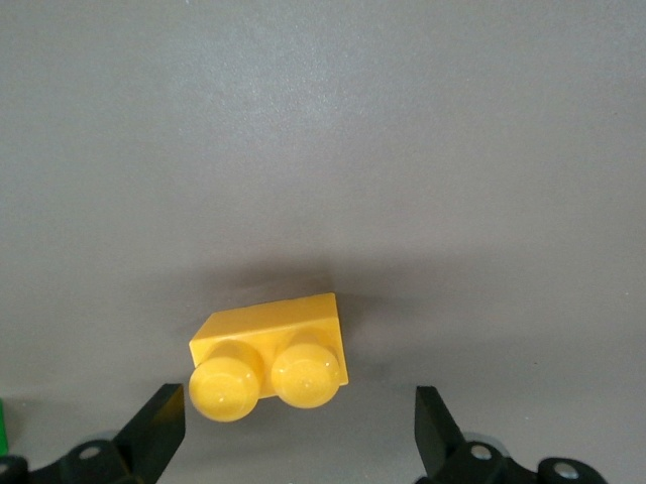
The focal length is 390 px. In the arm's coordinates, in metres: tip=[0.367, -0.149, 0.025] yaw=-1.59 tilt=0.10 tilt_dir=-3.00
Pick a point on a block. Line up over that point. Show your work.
Block: at (279, 348)
Going straight down, the gripper lands at: (301, 394)
Offset right in the image ≈ -0.008 m
Offset up in the image ≈ 0.024 m
Image right, in the arm's axes = (cos(yaw), sin(yaw)) = (cos(-1.59), sin(-1.59)) = (-0.019, -1.000)
Image up, in the arm's axes = (-sin(yaw), cos(yaw)) = (1.000, -0.019)
Move = offset right · image right + offset up · image up = -0.008 · (-0.019, -1.000) + 0.024 · (1.000, -0.019) = (0.024, 0.008) m
Target = tip + move = (0.367, -0.149) + (0.024, 0.008) = (0.391, -0.141) m
Distance to move = √(0.024² + 0.008²) = 0.025 m
Lined up to begin with (within 0.02 m)? 0.025 ≥ 0.02, so no
